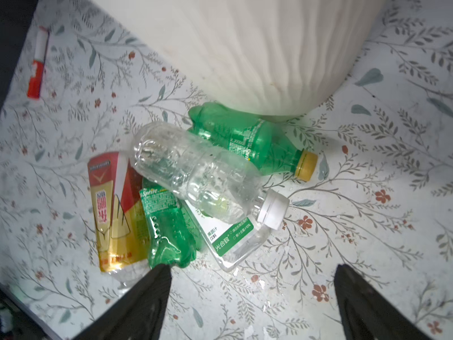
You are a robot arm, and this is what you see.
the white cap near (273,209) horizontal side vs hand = Right
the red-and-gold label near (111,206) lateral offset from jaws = 17.4cm left
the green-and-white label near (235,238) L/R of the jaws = Left
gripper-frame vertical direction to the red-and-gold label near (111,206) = Down
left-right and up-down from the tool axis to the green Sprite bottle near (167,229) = 9.8cm left and 7.6cm down
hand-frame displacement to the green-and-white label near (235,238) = 1.8cm left, 7.6cm down and 9.5cm forward
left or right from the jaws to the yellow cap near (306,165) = Right
